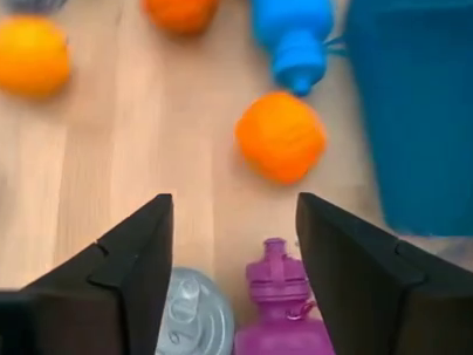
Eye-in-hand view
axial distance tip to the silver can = 0.128 m
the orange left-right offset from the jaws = right by 0.048 m
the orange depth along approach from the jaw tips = 0.176 m
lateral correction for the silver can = left
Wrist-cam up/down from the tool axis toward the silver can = down
